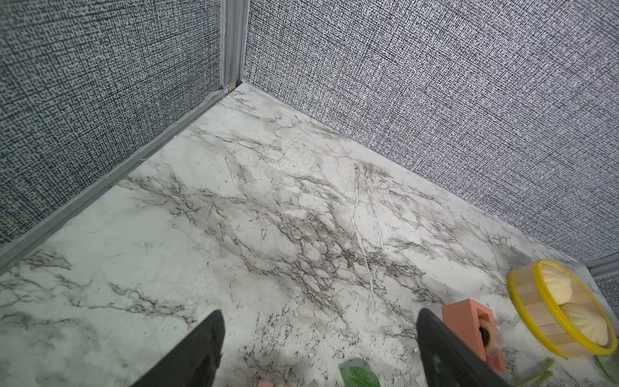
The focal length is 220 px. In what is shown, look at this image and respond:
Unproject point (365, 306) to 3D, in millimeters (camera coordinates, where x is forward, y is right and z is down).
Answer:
(321, 73, 151)

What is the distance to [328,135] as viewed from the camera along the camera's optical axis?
1.705 feet

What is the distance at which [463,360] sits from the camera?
0.216 feet

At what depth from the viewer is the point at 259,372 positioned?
0.235 m

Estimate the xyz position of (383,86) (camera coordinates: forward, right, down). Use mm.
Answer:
(503, 156, -241)

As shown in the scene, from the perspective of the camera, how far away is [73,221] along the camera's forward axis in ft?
0.812

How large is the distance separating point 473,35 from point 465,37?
13 mm

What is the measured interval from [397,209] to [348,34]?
0.362 m

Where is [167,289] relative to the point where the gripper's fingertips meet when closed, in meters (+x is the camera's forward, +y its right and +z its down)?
(0.150, -0.169, 0.047)

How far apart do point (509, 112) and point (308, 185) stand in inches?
18.36

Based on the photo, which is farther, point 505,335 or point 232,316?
point 505,335

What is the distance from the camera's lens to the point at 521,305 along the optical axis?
422mm

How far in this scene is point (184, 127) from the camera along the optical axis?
38.1cm

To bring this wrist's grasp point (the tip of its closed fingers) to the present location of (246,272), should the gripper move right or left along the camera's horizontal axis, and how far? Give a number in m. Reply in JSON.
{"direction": "left", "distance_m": 0.093}

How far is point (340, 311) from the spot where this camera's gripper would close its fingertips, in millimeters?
232

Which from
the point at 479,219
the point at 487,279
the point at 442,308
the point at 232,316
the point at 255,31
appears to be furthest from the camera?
the point at 479,219

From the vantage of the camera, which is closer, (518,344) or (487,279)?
(518,344)

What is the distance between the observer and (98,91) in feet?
0.930

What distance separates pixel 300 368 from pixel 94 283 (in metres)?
0.237

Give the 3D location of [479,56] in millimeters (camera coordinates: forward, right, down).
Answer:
(427, 321, -262)

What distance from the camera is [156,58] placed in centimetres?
34.5

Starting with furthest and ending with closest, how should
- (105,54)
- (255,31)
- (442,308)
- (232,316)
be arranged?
(255,31), (442,308), (105,54), (232,316)

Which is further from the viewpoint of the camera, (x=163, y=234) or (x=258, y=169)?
(x=258, y=169)

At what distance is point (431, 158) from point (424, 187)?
3.25 inches

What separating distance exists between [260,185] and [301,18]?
35.5 cm

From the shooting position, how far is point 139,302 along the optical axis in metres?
0.231

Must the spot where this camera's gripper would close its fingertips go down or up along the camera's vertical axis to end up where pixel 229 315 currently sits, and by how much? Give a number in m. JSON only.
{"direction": "down", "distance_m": 0.079}
